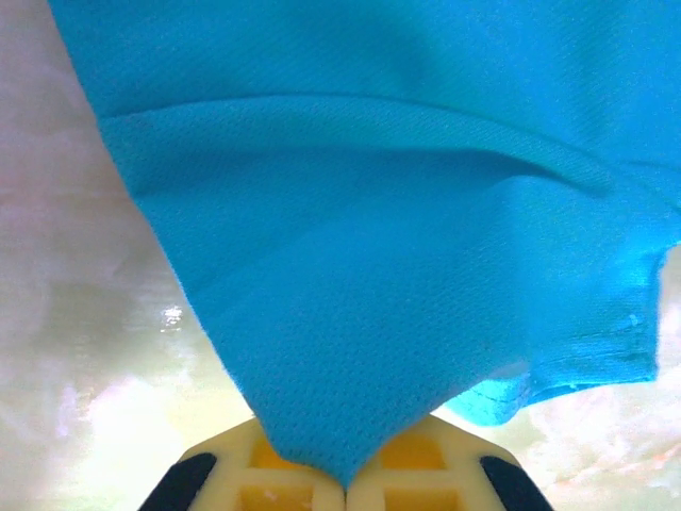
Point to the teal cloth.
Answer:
(371, 233)

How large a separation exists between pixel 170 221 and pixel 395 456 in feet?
0.239

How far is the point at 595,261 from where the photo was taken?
12.9 cm

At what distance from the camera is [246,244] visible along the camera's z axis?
101 mm

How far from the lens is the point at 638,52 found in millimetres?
119

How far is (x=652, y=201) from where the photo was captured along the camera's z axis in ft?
0.423

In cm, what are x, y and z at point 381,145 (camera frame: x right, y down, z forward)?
(1.1, -2.9, 11.0)

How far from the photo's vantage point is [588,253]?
127 mm

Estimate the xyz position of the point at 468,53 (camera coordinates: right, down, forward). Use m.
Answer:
(0.034, -0.053, 0.110)

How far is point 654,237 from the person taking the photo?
13.0cm

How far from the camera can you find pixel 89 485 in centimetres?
12.5

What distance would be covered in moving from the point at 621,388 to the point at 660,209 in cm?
6.7

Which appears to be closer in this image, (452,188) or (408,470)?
(408,470)

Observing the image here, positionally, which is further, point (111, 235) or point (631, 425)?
point (631, 425)

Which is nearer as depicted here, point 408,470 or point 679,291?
point 408,470

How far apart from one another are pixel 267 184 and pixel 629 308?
0.401 ft

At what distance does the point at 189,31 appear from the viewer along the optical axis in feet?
0.320

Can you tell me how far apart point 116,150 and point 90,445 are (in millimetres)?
86
